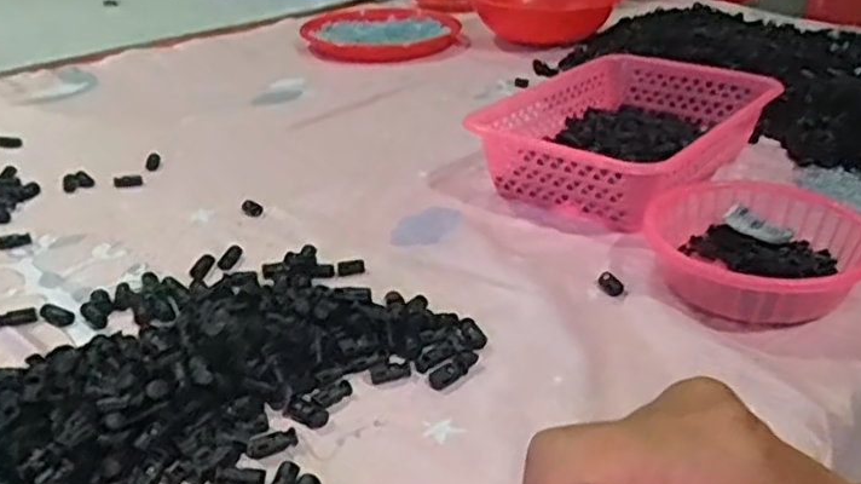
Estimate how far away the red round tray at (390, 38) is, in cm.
123.7
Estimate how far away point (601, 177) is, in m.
0.763
